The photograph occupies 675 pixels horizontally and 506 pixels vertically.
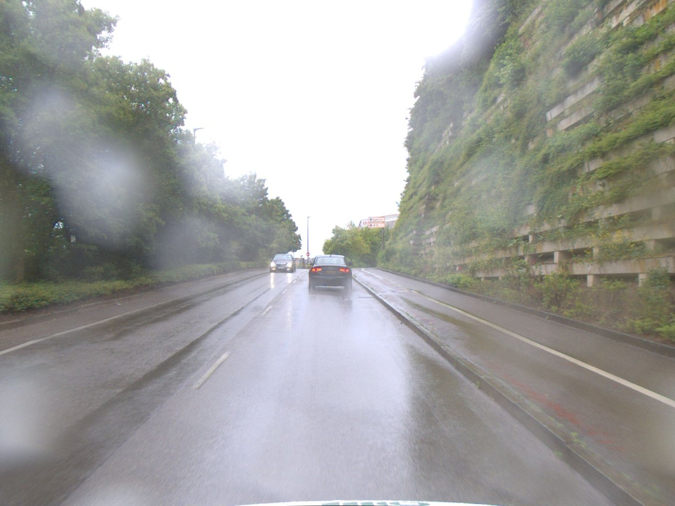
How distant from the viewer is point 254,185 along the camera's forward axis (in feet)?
218

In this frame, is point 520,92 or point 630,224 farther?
point 520,92

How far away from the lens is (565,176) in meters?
17.6

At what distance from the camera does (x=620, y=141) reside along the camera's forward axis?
46.6 feet

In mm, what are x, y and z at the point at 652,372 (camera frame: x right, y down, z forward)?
(3564, 1296, 7712)

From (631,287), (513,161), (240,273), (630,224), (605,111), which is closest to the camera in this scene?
(631,287)

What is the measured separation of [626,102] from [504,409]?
11.2 metres

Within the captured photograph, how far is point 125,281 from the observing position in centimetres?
2375

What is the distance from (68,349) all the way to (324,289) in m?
16.3

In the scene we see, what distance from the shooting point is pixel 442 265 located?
29.3m

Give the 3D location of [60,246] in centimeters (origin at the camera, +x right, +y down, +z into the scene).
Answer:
(-767, -19, 1893)

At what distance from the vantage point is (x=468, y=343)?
33.9 feet

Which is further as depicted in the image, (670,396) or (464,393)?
(464,393)

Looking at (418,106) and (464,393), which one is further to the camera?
(418,106)

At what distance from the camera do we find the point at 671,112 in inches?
484

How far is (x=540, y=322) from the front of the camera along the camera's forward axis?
42.5 feet

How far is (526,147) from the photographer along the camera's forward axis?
23010 mm

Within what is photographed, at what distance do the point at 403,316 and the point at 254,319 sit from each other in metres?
3.40

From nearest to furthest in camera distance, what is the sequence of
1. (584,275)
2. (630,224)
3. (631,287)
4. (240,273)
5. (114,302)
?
(631,287) < (630,224) < (584,275) < (114,302) < (240,273)

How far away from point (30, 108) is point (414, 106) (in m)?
50.9

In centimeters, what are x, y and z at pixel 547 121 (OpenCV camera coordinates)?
(668, -400, 2162)

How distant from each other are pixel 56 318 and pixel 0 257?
198 inches

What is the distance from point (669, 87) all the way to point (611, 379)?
7.62 meters
